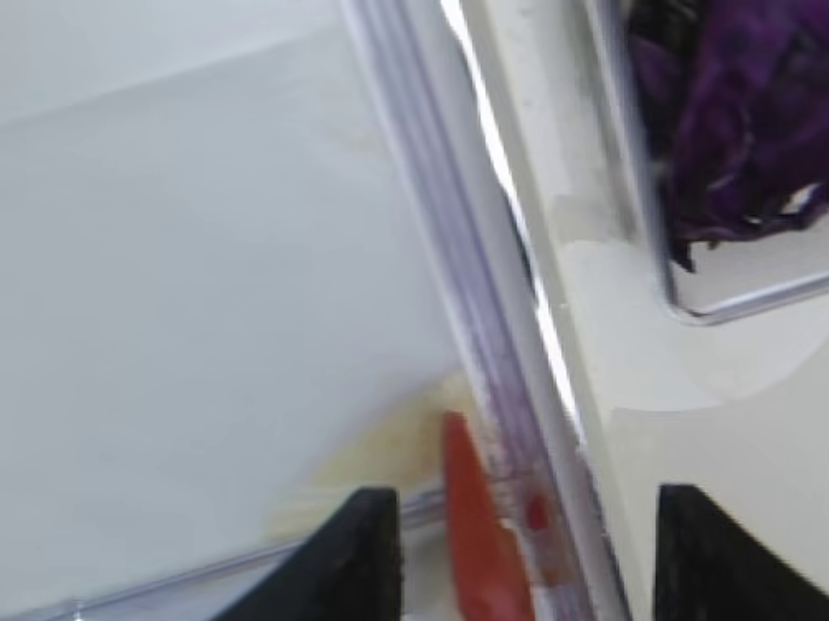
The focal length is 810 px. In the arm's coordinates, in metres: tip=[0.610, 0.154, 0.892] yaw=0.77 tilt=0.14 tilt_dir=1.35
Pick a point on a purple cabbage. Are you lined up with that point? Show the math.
Purple cabbage: pixel (798, 108)
Spot straight below the gripper: (478, 344)
Gap right in the picture ≈ 0.070 m
Gap up in the picture ≈ 0.062 m
Picture right, in the arm's axes = (cos(yaw), sin(yaw)) = (cos(0.77), sin(0.77)) = (0.718, 0.696)
Picture up, in the arm's axes = (-sin(yaw), cos(yaw)) = (-0.696, 0.718)
Move = gap right × picture right + gap up × picture up = 0.070 × (0.718, 0.696) + 0.062 × (-0.696, 0.718) = (0.007, 0.093) m
New position = tip + move = (0.610, 0.154) + (0.007, 0.093) = (0.617, 0.247) m
Length of the move = √(0.007² + 0.093²) = 0.093 m
Lined up (within 0.02 m)? 0.093 ≥ 0.02, so no
